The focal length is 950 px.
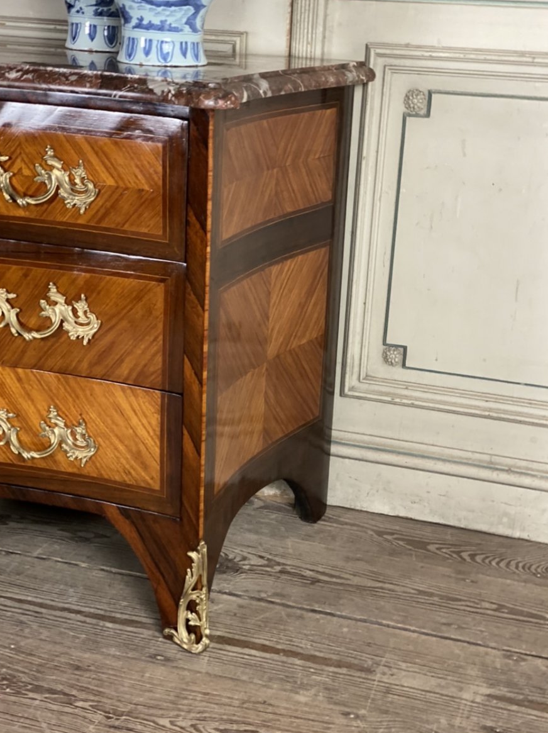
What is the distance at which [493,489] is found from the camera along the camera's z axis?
1.83 metres

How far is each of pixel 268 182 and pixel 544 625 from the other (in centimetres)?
84

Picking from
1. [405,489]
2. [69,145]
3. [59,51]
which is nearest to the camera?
[69,145]

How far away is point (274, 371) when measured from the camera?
158 cm

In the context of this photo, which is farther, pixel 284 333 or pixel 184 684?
pixel 284 333

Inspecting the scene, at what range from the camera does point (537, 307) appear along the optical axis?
1.73 meters

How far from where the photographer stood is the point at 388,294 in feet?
5.95

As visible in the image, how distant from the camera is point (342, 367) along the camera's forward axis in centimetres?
188

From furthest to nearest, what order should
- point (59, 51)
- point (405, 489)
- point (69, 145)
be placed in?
point (405, 489), point (59, 51), point (69, 145)

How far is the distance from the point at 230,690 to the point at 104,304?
0.57 m

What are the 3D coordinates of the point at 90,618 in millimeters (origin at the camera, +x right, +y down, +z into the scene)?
(-289, 397, 1491)

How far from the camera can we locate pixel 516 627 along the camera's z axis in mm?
1526

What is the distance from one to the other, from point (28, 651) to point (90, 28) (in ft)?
3.24

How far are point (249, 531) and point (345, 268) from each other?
1.76 ft

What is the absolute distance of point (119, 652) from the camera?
4.63 feet

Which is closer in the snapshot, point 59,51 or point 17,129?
point 17,129

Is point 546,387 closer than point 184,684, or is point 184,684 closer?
point 184,684

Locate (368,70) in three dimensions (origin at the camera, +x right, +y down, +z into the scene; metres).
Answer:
(0.16, -0.51, 1.64)

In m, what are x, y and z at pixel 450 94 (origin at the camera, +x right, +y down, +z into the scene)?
(0.31, -0.48, 1.68)

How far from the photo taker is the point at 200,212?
1254mm

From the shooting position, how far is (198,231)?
1.27 metres

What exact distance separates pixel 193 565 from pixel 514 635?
53 cm

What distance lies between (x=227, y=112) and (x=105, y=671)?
2.64ft
